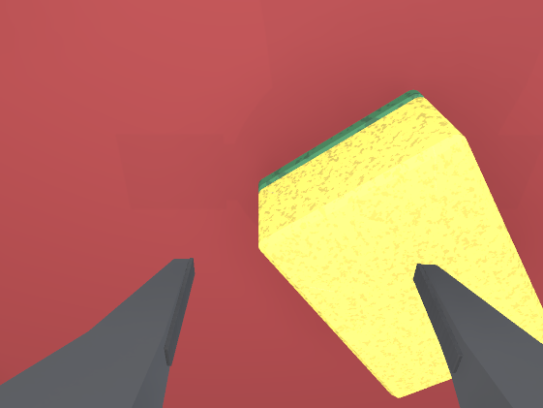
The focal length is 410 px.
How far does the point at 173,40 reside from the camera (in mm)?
124

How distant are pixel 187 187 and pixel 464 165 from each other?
9.4cm

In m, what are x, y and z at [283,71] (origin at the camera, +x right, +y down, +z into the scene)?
(0.004, -0.042, 0.130)

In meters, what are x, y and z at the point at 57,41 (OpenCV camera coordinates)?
(-0.065, -0.049, 0.123)

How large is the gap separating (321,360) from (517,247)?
0.351ft

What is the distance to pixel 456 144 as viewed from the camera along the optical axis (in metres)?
0.104

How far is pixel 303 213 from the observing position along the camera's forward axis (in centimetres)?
11.9

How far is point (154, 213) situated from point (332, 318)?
0.077m

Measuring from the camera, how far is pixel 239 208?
15.9cm

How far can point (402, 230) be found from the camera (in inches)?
4.67

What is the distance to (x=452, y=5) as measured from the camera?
121 mm

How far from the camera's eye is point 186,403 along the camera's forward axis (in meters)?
0.232

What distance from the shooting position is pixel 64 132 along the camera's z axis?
13.9 centimetres

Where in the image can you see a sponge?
(385, 224)
